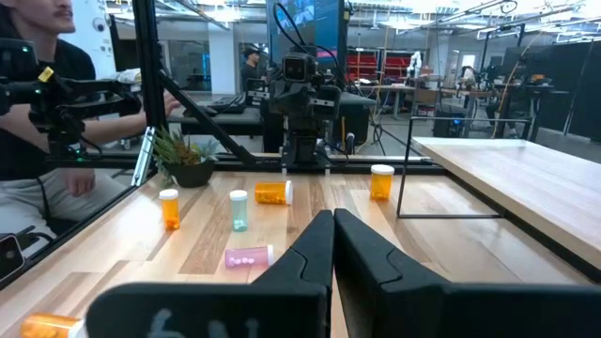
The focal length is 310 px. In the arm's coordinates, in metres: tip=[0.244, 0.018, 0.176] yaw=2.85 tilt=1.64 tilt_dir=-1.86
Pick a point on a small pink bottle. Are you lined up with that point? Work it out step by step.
Small pink bottle: pixel (255, 256)
Going straight down, the gripper lands: below the picture
Error right in the picture ≈ -0.076 m
Error up in the picture ≈ 0.274 m
Picture right, in the arm's axes = (cos(yaw), sin(yaw)) = (cos(2.85), sin(2.85)) = (-0.958, 0.287)
Picture up, in the arm's axes = (-sin(yaw), cos(yaw)) = (-0.287, -0.958)
Move = error right × picture right + error up × picture up = -0.076 × (-0.958, 0.287) + 0.274 × (-0.287, -0.958) = (-0.006, -0.284) m
Goal = tip + move = (0.244, 0.018) + (-0.006, -0.284) = (0.238, -0.266) m
Distance to move = √((-0.006)² + (-0.284)²) = 0.284 m
Lined up (within 0.02 m)? 0.284 ≥ 0.02, so no
